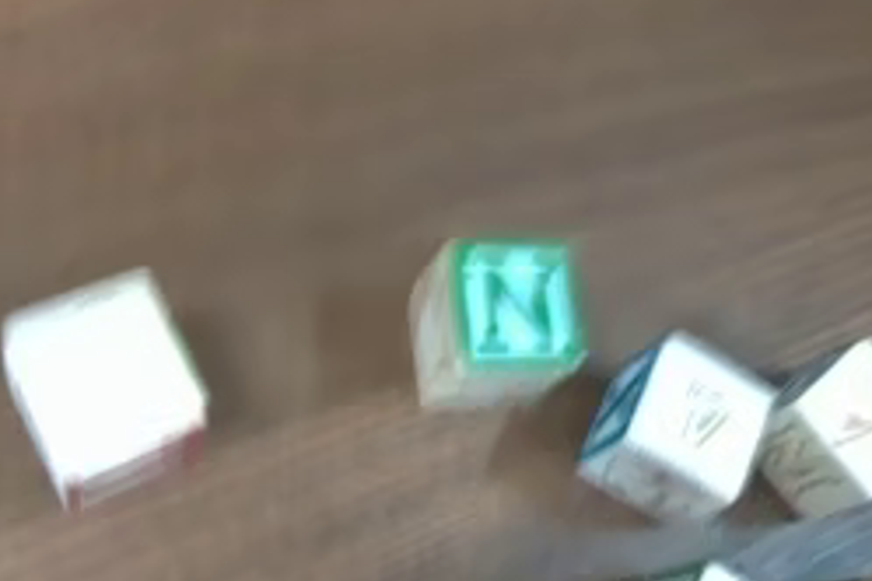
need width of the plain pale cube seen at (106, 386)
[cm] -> 3.2 cm
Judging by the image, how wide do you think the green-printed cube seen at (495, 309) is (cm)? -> 3.9 cm
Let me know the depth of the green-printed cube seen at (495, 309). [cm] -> 25.3 cm
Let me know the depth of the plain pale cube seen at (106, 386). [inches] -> 8.7 in
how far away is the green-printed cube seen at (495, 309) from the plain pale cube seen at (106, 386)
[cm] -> 8.4 cm
